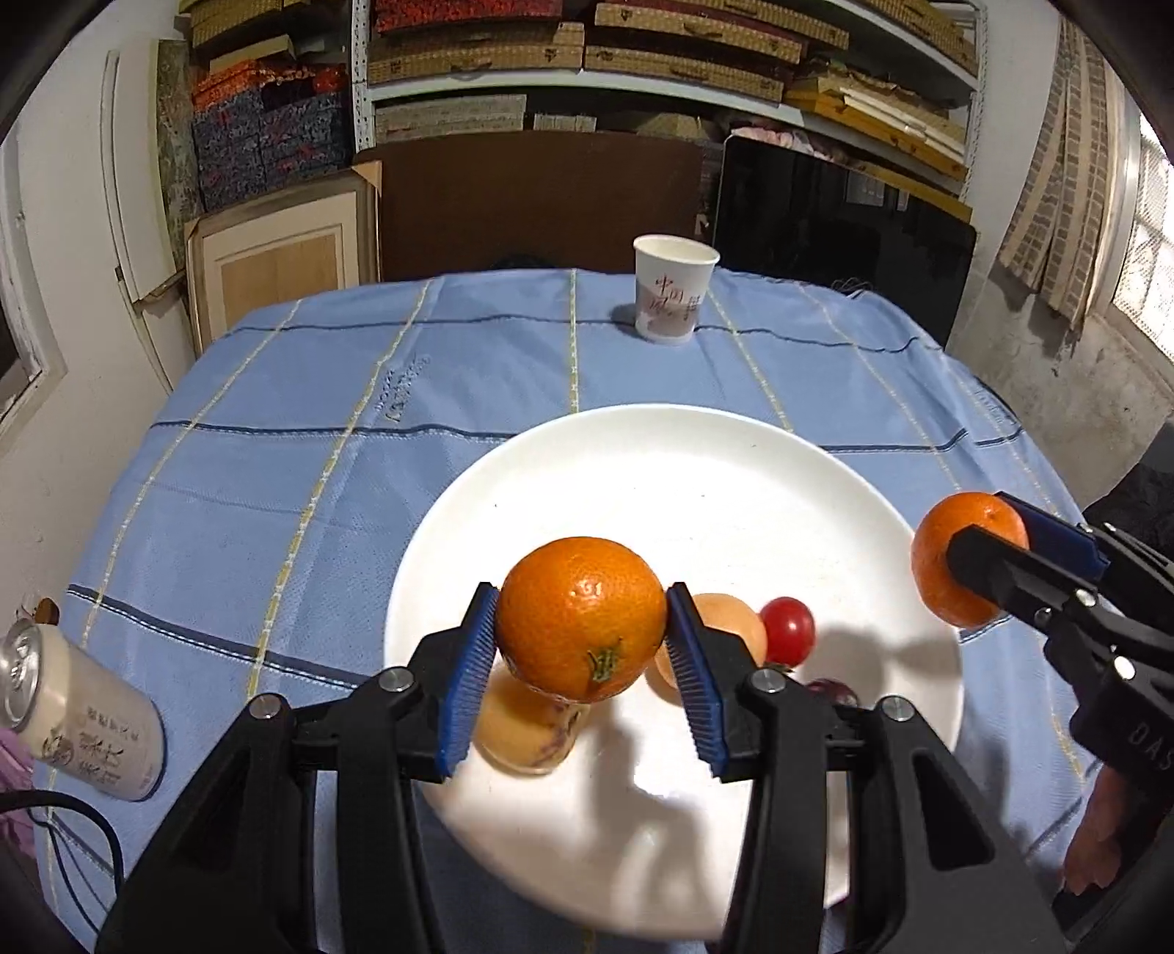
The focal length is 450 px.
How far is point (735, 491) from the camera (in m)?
0.245
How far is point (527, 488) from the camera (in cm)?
22.2
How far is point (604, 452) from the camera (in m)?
0.243
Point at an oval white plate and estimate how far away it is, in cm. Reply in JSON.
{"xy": [625, 839], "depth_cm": 12.5}
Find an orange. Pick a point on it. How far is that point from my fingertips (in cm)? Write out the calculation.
Where the fingertips would meet: pixel (578, 601), depth ≈ 13.1 cm
Orange: pixel (580, 604), depth ≈ 10.0 cm
Ahead = object depth − fingertip depth = 10.0 − 13.1 = -3.1 cm
Right of the fingertips ≈ 0.0 cm
Down from the fingertips ≈ -0.8 cm
Straight-line distance = √(ahead² + right² + down²) = √((-3.1)² + 0.0² + (-0.8)²) = 3.2 cm
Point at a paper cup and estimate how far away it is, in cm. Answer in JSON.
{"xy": [674, 269], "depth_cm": 32.0}
